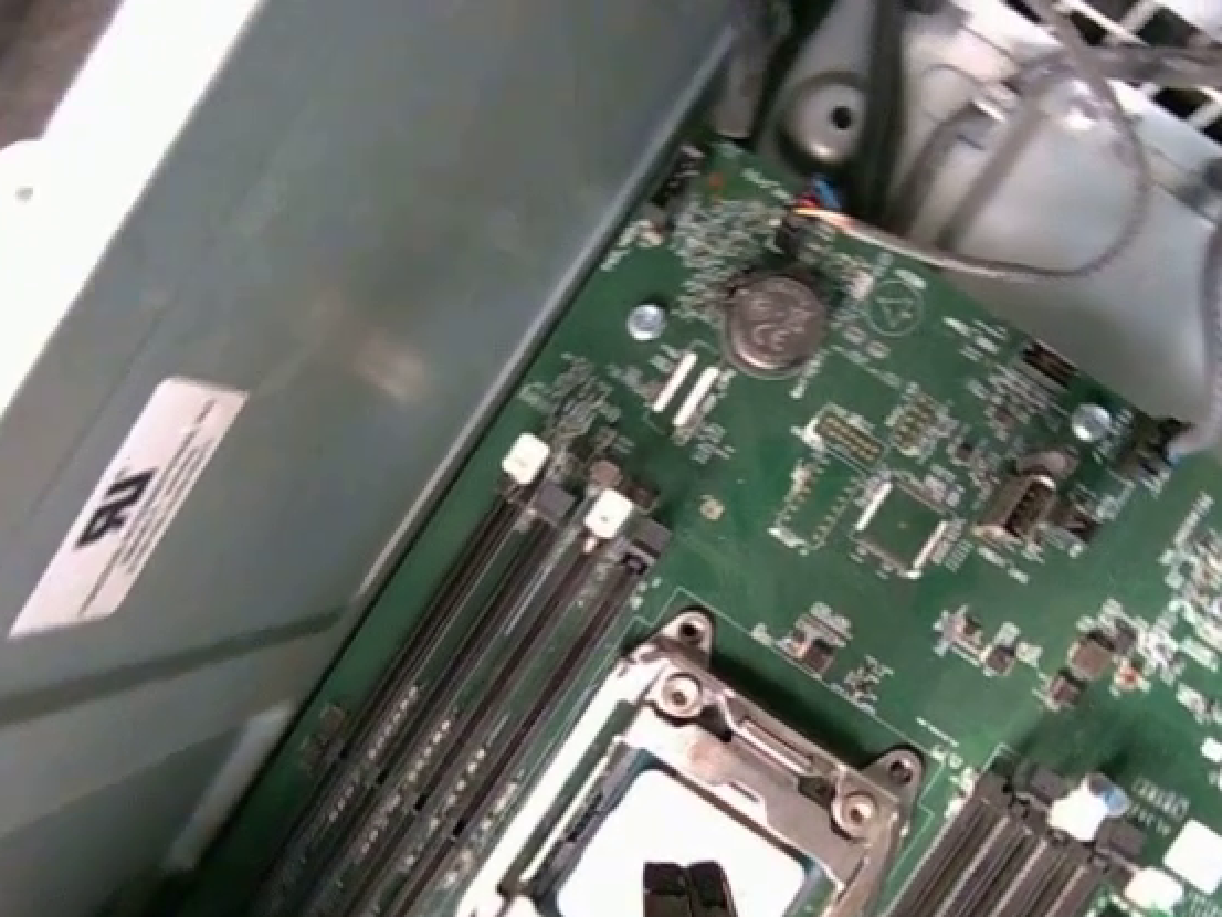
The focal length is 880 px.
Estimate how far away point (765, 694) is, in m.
0.196
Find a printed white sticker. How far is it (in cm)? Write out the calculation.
Location: (146, 485)
Edges: (57, 629), (207, 384)
Apparent span = √((207 - 57)² + (629 - 384)²) = 287 px
Actual span ≈ 3.0 cm
Distance = focal length · actual span / apparent span = 880 · 3.0 / 287 = 9.2 cm
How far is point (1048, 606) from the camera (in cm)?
19.4
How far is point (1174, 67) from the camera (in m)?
0.177
